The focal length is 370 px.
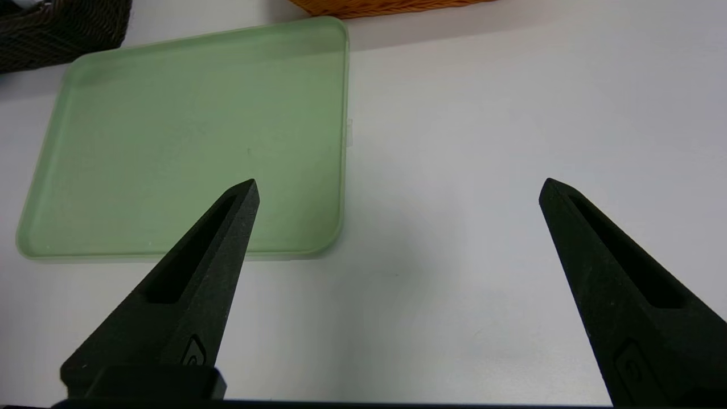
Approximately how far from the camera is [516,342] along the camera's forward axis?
0.285 metres

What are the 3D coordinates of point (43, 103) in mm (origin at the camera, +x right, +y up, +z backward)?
(-422, 133, -488)

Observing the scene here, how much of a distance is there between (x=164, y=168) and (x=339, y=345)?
0.273 m

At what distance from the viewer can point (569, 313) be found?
28.3cm

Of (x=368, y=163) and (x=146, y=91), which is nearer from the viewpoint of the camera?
(x=368, y=163)

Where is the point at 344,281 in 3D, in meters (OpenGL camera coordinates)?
(-0.017, -0.068, -0.330)

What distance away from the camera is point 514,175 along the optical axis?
1.067ft

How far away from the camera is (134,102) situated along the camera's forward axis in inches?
17.71

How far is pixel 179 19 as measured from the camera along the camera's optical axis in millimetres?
483

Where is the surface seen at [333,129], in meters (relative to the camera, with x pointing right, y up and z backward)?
(-0.030, 0.077, -0.378)

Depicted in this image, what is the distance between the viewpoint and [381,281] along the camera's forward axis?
0.322 meters

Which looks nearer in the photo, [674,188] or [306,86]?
[674,188]

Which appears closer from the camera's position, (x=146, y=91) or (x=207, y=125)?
(x=207, y=125)

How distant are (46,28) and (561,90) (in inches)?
21.48

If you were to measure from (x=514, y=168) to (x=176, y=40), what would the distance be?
1.382 ft

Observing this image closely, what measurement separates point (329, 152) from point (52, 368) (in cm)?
35.1

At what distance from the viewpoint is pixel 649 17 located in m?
0.343

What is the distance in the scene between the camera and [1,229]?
1.432 feet

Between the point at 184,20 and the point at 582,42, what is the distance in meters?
0.467

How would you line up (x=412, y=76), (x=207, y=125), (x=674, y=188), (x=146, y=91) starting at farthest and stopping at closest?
(x=146, y=91) → (x=207, y=125) → (x=412, y=76) → (x=674, y=188)

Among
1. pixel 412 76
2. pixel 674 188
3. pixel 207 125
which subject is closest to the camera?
pixel 674 188

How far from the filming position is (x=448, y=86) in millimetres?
367

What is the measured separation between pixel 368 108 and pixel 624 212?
0.246m
